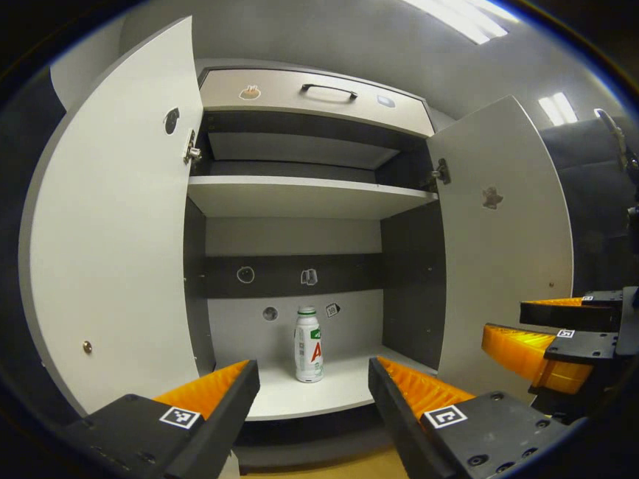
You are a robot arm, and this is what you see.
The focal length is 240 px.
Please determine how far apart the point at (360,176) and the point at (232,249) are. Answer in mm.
Around 444 mm
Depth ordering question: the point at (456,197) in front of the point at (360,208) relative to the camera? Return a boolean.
True
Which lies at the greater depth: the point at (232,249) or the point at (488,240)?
The point at (232,249)
